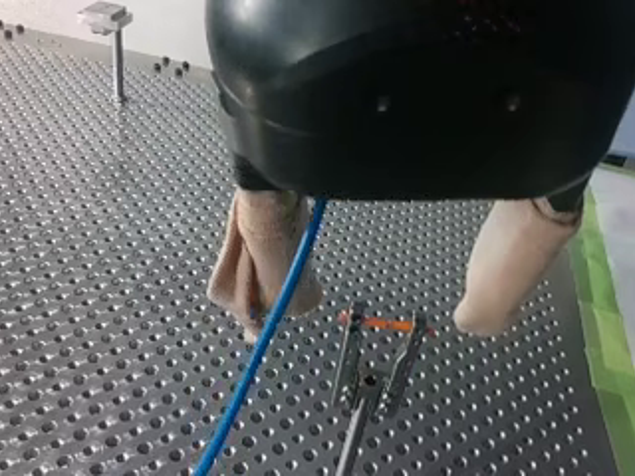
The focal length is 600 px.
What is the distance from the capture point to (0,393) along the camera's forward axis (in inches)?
15.81

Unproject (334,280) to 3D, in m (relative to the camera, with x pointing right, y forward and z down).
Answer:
(0.015, 0.537, 0.038)

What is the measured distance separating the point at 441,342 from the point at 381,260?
113mm

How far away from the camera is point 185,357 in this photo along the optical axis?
446 millimetres

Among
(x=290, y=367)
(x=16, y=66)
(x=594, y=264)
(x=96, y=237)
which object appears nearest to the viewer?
(x=290, y=367)

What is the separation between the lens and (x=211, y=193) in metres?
0.62

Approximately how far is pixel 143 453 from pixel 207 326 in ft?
0.37

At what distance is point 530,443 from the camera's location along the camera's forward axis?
0.42m

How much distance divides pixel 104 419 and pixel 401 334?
230mm

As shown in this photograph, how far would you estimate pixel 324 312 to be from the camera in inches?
19.69

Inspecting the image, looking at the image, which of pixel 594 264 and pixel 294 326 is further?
pixel 594 264

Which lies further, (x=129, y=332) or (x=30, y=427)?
(x=129, y=332)

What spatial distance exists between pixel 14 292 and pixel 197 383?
0.16 meters

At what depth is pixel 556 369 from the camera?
0.48 meters

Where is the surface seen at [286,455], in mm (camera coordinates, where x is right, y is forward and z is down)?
(-20, 385, 139)

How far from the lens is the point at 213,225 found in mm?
580

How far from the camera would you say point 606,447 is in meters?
0.42
